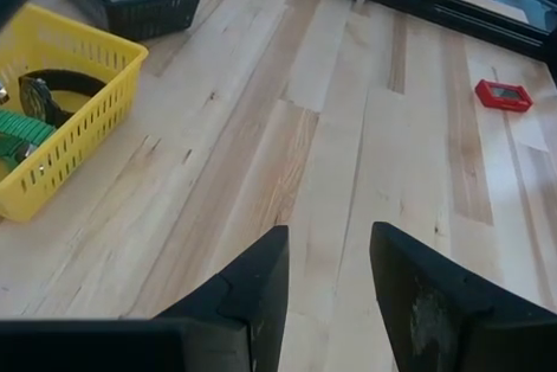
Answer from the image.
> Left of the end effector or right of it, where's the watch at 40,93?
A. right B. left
B. left
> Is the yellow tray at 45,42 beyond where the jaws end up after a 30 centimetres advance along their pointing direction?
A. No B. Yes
A. No
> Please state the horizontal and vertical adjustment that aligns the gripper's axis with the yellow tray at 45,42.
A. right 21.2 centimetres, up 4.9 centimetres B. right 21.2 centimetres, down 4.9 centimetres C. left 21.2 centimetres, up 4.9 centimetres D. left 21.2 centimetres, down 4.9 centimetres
C. left 21.2 centimetres, up 4.9 centimetres
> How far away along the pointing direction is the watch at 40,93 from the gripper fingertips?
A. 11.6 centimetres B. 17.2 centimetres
B. 17.2 centimetres
